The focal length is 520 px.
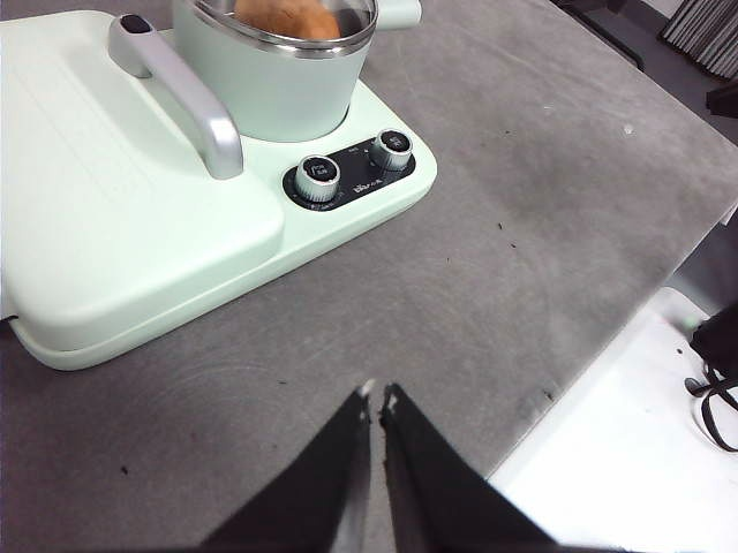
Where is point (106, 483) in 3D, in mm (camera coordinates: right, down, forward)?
(-160, 122, 310)

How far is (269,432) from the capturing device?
1.161ft

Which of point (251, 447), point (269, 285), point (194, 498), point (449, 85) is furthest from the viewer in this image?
point (449, 85)

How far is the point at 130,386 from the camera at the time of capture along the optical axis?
0.345m

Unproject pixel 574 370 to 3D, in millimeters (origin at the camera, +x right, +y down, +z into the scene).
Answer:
(173, 82, 461)

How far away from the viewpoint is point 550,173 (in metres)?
0.623

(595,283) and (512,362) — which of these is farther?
(595,283)

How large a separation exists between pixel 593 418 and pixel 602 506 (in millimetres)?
70

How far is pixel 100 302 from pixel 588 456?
0.363 m

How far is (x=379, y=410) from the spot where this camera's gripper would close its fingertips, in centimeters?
27.1

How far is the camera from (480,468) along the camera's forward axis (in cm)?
38.3

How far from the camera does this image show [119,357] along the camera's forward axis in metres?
0.354

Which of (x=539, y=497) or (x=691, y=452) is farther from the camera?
(x=691, y=452)

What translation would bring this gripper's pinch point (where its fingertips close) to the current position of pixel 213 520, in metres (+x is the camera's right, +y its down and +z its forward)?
(-0.099, 0.116, 0.192)

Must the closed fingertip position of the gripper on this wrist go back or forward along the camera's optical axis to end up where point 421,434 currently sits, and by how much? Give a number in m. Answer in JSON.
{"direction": "back", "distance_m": 0.028}

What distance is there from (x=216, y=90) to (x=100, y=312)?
0.200 m

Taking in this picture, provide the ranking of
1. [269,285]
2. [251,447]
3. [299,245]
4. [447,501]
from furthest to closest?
[269,285], [299,245], [251,447], [447,501]

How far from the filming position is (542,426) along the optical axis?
417 millimetres

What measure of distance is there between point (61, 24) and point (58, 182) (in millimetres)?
159

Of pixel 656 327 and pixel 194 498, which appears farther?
pixel 656 327

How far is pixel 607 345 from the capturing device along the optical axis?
0.489m

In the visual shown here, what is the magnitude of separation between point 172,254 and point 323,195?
0.427ft

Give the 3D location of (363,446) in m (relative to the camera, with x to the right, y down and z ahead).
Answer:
(-0.003, 0.034, 0.103)

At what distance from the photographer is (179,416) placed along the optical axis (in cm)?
34.3

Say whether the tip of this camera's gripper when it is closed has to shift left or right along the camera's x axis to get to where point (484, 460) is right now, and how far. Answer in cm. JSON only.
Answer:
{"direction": "right", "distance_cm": 7.8}

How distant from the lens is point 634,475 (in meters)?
0.414

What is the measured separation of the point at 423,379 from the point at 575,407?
0.440 feet
